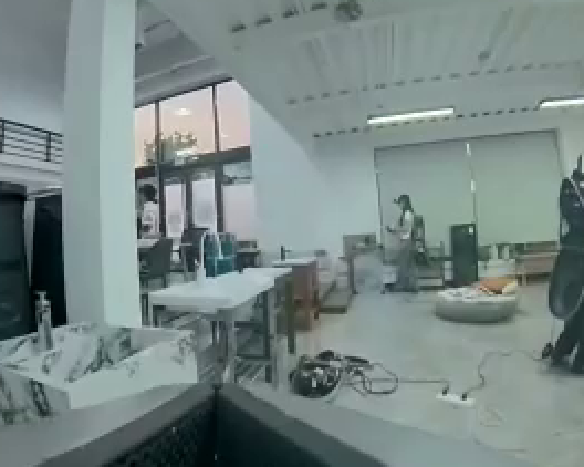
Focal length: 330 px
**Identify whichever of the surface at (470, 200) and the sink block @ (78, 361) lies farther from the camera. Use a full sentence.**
Between the surface at (470, 200) and the sink block @ (78, 361), the one lying at greater depth is the surface at (470, 200).

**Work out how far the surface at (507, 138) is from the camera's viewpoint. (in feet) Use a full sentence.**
The distance between the lens and the surface at (507, 138) is 17.9 ft.

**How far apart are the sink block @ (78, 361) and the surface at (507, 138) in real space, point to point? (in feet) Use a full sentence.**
The sink block @ (78, 361) and the surface at (507, 138) are 22.0 ft apart.

